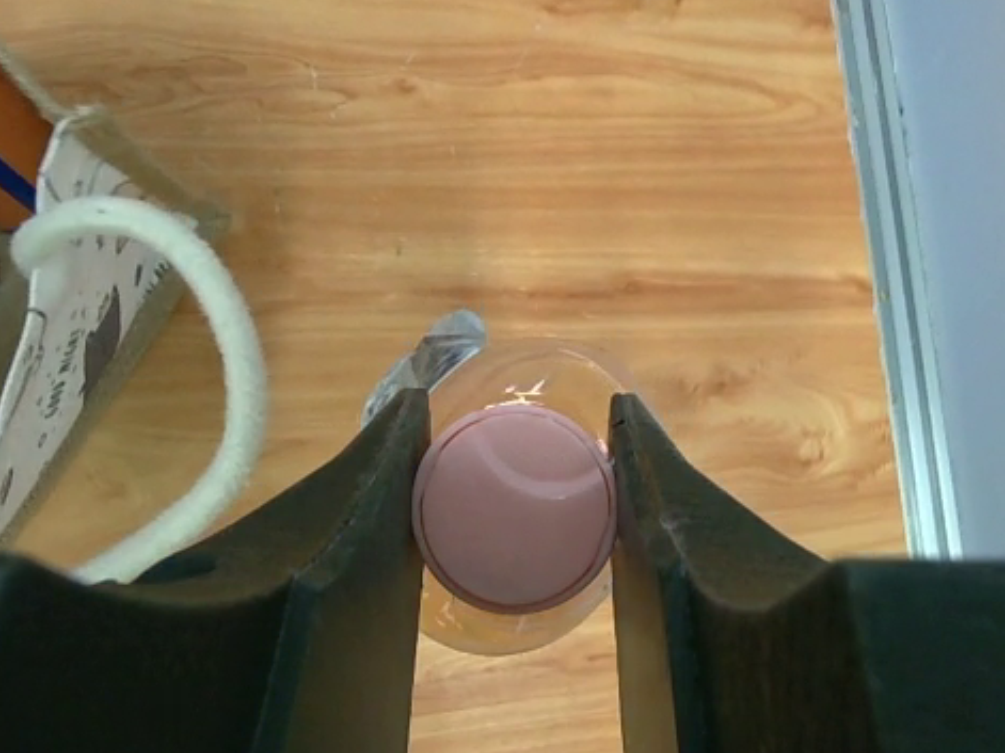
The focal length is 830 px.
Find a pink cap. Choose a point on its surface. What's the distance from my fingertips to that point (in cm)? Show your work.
Where the fingertips would meet: pixel (523, 415), depth ≈ 14.9 cm
Pink cap: pixel (515, 502), depth ≈ 11.8 cm
Ahead = object depth − fingertip depth = 11.8 − 14.9 = -3.1 cm
Right of the fingertips ≈ 0.0 cm
Down from the fingertips ≈ 0.8 cm
Straight-line distance = √(ahead² + right² + down²) = √((-3.1)² + 0.0² + 0.8²) = 3.2 cm
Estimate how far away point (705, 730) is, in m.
0.062
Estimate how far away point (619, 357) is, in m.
0.438
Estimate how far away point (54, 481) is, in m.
0.362
